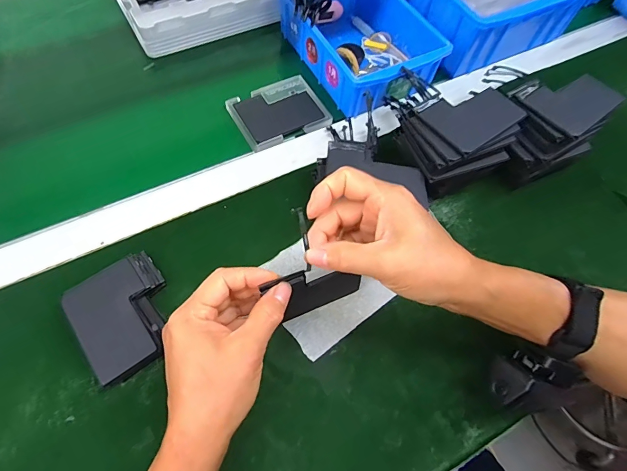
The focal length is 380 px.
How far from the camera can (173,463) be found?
8.51 inches

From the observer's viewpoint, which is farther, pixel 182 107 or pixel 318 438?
pixel 182 107

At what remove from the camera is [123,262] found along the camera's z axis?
0.33m

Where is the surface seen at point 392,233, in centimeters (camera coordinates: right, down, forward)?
(5.1, -0.1, 24.6)

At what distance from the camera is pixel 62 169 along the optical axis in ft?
1.64

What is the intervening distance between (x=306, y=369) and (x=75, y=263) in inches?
9.14

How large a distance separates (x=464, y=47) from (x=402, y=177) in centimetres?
22.1

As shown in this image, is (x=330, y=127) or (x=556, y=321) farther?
(x=330, y=127)

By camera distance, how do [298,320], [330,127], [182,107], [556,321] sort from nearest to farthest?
[556,321], [298,320], [330,127], [182,107]

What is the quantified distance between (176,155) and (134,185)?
0.256ft

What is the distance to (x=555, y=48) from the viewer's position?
54.2 cm

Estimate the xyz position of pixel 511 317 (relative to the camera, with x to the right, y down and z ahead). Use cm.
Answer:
(13.9, 5.8, 26.9)

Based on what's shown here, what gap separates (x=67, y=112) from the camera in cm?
49.7

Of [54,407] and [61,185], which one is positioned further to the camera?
[61,185]

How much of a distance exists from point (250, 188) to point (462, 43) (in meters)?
0.31

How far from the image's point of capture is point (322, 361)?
31.8 cm

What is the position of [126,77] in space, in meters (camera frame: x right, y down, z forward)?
(-0.260, -0.220, 0.518)

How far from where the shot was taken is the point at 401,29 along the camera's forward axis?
48.3 cm

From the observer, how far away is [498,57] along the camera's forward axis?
20.26 inches

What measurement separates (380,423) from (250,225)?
0.680ft

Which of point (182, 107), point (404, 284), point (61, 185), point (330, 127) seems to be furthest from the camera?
point (182, 107)

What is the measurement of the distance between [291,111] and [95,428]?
1.184 feet

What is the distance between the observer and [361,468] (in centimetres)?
28.5
